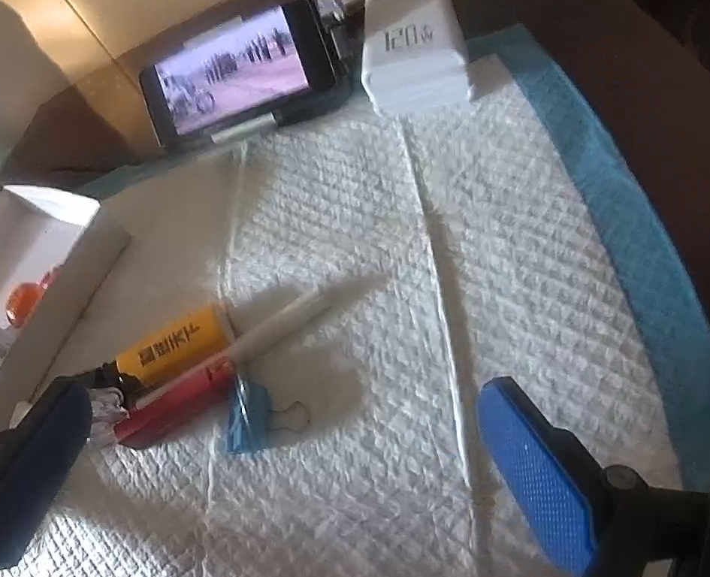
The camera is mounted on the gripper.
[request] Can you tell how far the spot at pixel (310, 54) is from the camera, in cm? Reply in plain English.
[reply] The z-distance from the camera to the spot at pixel (310, 54) is 28.5 cm.
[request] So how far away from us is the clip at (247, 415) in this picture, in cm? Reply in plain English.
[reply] From the viewpoint of this photo, the clip at (247, 415) is 20.1 cm away.
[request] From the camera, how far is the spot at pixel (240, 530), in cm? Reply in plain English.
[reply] The spot at pixel (240, 530) lies at roughly 18.3 cm from the camera.
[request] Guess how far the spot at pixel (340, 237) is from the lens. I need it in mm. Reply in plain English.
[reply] The camera is separated from the spot at pixel (340, 237) by 253 mm.
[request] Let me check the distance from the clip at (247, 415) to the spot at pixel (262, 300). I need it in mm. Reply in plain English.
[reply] In the real scene, the clip at (247, 415) and the spot at pixel (262, 300) are separated by 70 mm, point to point.
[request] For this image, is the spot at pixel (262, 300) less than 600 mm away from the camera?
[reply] yes
